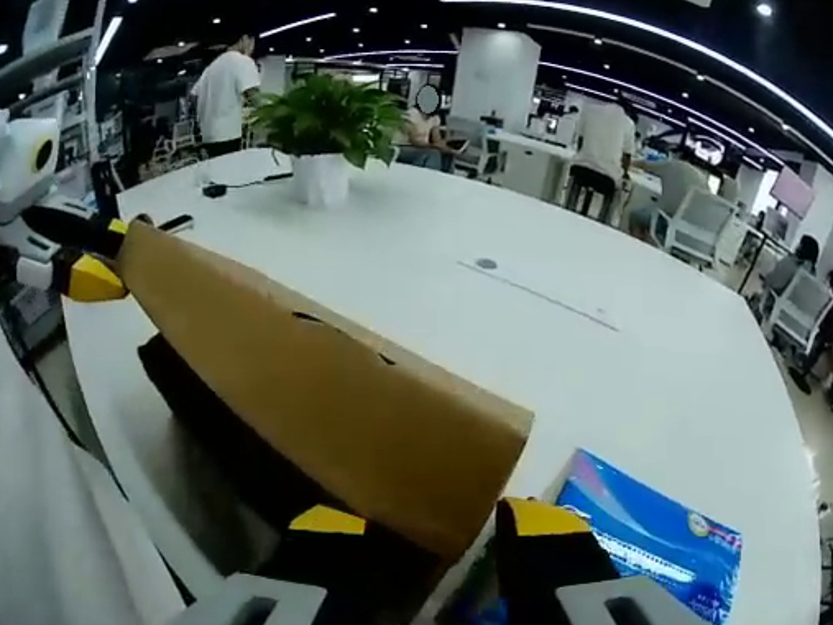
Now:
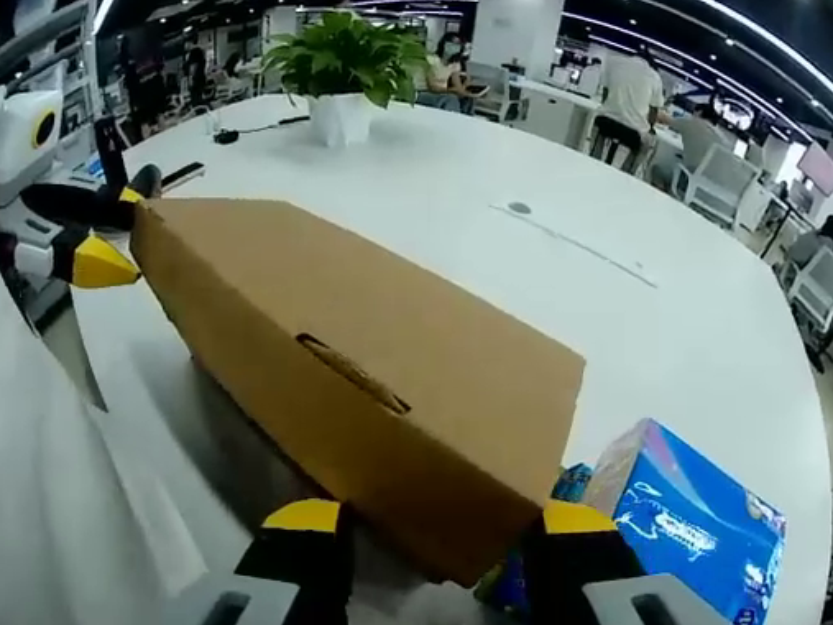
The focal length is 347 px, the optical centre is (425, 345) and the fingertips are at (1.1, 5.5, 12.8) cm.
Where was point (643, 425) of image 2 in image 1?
[574, 455]
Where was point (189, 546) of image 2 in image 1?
[170, 590]
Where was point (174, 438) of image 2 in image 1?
[157, 492]
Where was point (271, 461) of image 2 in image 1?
[243, 512]
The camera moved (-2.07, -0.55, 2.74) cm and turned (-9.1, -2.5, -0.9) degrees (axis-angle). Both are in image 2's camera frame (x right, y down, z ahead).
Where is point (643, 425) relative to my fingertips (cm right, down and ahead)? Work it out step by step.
Same point in image 1: (574, 455)
Lens distortion: too large to triangulate
Estimated depth ≈ 14.4 cm
Right of the camera ≈ 10.8 cm
Down from the camera ≈ 4.0 cm
From the fingertips = (right, down, depth) - fingertips = (10.8, 4.0, 14.4) - (1.1, 5.5, 12.8) = (9.7, -1.5, 1.6) cm
Between the fingers? no
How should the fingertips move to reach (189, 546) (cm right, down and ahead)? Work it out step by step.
Same point in image 1: (170, 590)
Lens distortion: too large to triangulate
Estimated depth ≈ 17.6 cm
Right of the camera ≈ -17.2 cm
Down from the camera ≈ 14.7 cm
From the fingertips = (right, down, depth) - fingertips = (-17.2, 14.7, 17.6) - (1.1, 5.5, 12.8) = (-18.3, 9.2, 4.8) cm
Between the fingers? no
